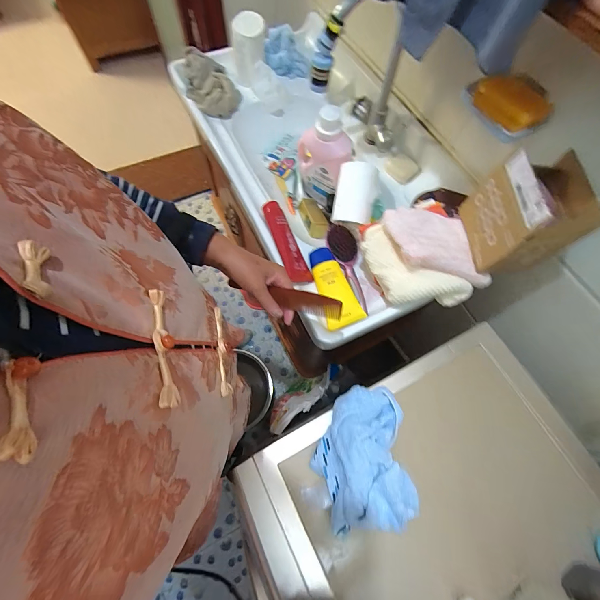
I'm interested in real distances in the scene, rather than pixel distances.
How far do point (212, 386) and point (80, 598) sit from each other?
0.443 feet

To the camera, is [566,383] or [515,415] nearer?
[515,415]

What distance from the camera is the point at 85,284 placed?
185 mm

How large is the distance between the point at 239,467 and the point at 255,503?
2.14 inches

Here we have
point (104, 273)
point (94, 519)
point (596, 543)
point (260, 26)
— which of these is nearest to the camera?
point (94, 519)

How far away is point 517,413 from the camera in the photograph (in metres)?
0.521

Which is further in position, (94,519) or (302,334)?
(302,334)

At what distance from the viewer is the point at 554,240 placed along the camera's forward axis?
0.478m

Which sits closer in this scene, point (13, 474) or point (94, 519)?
point (13, 474)

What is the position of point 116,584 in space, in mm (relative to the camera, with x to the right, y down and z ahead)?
(-96, 149, 158)

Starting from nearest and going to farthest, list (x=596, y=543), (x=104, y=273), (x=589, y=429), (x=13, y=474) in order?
1. (x=13, y=474)
2. (x=104, y=273)
3. (x=596, y=543)
4. (x=589, y=429)

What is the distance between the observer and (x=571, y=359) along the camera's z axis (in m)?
0.671

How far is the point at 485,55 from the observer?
432 mm

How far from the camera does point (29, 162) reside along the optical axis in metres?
0.194

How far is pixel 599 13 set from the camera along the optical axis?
34.5cm

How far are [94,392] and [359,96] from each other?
0.958 metres

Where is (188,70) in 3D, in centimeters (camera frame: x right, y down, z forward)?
(-31.2, -64.4, 84.9)

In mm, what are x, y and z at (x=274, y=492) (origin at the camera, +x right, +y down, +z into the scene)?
(-38, 290, 457)

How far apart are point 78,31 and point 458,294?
2764 millimetres

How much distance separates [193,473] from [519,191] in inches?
23.06

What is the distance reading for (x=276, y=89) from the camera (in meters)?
0.860

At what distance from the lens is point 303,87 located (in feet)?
2.948

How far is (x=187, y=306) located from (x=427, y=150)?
28.11 inches
